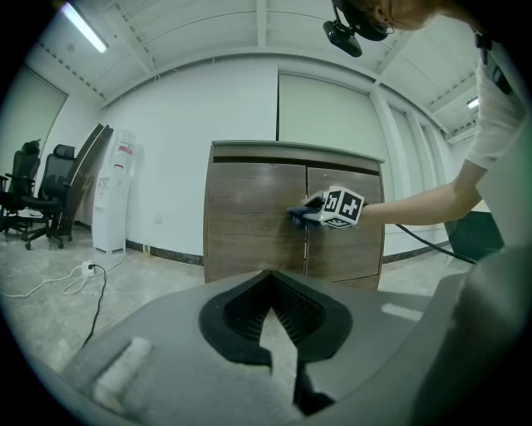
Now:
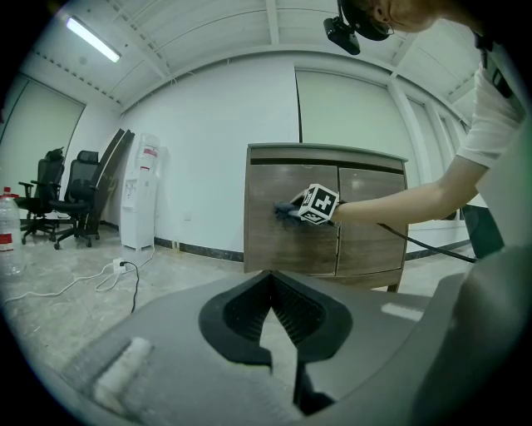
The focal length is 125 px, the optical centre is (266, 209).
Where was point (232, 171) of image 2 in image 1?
[205, 172]
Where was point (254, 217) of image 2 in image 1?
[214, 219]
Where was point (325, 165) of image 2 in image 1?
[293, 164]
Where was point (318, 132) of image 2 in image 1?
[296, 135]
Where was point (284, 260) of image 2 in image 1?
[247, 267]
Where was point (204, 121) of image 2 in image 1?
[181, 120]
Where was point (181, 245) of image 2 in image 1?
[152, 249]
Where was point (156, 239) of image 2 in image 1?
[128, 242]
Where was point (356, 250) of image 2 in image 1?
[326, 256]
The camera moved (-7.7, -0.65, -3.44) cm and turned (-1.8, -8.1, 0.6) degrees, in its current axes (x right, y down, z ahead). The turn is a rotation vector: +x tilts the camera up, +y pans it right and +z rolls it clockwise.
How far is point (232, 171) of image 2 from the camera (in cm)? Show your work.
In image 1: (205, 172)
Lens distortion: small
Without the rotation = (205, 172) rotated by (1.8, 8.1, -0.6) degrees = (225, 170)
Parallax in x = 225 - 232 = -7 px, too small to triangulate
Depth by eye ≈ 106.6 cm
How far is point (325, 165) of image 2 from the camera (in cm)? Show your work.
In image 1: (293, 164)
Lens distortion: too large to triangulate
Depth by eye ≈ 45.7 cm
